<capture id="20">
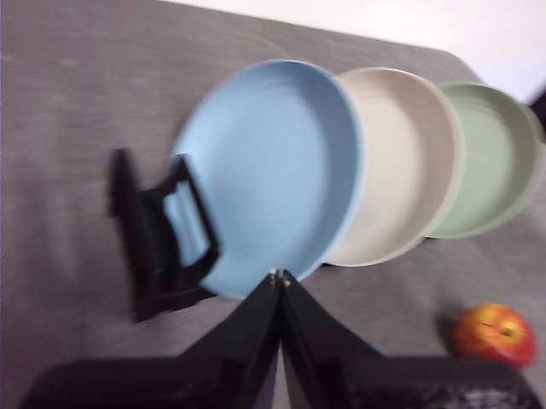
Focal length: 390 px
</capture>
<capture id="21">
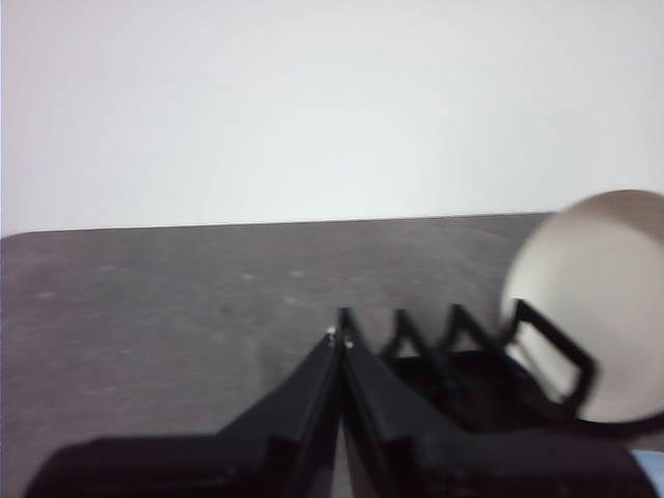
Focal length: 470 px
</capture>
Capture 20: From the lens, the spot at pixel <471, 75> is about 100.2 centimeters away.
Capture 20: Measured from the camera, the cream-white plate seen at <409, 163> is 37.3 centimeters away.
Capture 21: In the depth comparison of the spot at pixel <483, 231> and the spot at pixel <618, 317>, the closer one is the spot at pixel <618, 317>.
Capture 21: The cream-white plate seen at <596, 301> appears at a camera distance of 42.2 centimeters.
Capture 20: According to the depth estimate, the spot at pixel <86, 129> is 41.8 centimeters from the camera.
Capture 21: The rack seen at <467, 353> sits 45.2 centimeters from the camera.
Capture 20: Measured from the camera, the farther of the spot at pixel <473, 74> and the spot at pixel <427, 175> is the spot at pixel <473, 74>.
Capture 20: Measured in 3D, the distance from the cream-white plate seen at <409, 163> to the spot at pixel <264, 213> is 15.0 centimeters.
